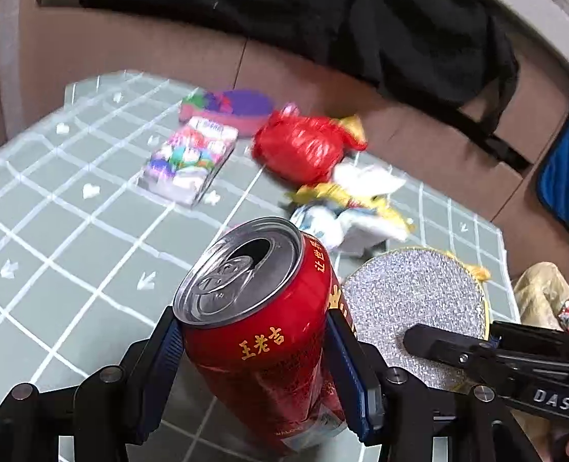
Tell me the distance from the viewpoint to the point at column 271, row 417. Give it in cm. Maybe 10.3 centimetres.
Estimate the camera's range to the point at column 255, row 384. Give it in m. I'd estimate 0.093 metres.
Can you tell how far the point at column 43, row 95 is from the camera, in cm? Maybe 45.1 centimetres.
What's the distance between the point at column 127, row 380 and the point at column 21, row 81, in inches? Roughly 28.4 inches in a straight line.
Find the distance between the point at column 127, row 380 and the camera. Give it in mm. The camera is 70 millimetres from the point at column 127, row 380.
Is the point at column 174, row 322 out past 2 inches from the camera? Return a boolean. true
